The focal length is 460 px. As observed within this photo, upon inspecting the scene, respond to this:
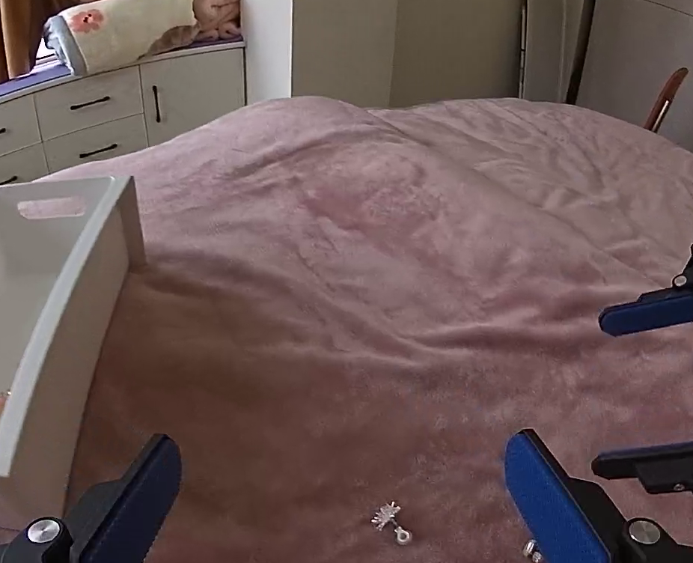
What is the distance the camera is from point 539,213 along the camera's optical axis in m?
0.469

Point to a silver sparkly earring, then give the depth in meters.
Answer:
[385,519], 0.253 meters

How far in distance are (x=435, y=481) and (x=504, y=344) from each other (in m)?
0.136

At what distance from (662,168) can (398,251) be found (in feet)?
2.678

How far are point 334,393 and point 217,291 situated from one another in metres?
0.152

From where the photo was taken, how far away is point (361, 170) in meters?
0.534

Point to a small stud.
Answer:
(532, 549)

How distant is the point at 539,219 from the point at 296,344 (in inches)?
11.33

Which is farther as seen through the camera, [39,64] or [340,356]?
[39,64]

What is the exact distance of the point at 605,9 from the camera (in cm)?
184.8

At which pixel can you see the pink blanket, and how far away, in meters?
(335,263), 0.440 meters

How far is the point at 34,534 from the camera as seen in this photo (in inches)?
2.46

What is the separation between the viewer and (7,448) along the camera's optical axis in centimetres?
16.5

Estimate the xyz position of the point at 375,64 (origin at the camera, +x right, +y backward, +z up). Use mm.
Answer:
(95, -1383, 712)

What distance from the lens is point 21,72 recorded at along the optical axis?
49.23 inches

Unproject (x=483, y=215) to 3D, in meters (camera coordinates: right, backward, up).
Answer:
(0.141, -0.456, 0.068)

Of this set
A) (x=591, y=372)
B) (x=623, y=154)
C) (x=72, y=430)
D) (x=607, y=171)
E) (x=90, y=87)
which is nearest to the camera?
(x=72, y=430)

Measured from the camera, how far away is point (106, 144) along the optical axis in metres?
1.324

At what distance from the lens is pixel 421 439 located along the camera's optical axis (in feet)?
0.987

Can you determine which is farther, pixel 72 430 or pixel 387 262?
pixel 387 262
